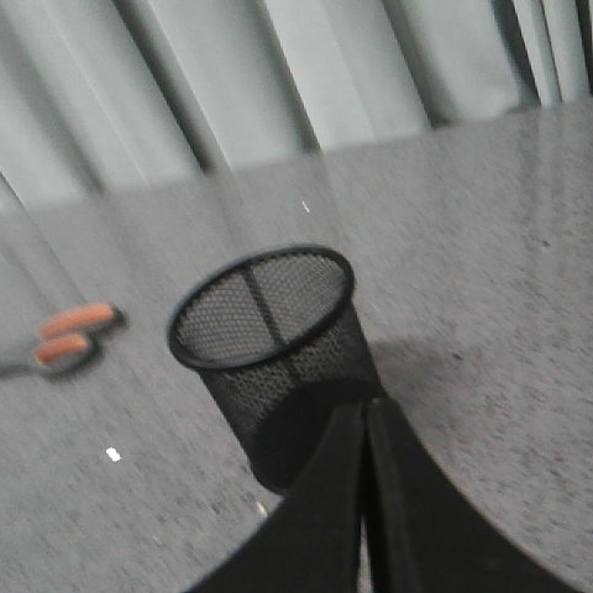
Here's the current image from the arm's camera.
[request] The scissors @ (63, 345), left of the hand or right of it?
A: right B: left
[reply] B
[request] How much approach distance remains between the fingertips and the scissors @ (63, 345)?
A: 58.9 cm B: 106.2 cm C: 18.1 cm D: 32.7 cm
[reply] D
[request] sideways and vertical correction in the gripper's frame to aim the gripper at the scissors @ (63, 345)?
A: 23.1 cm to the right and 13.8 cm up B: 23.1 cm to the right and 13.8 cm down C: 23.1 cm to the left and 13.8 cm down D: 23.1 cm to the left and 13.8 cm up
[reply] C
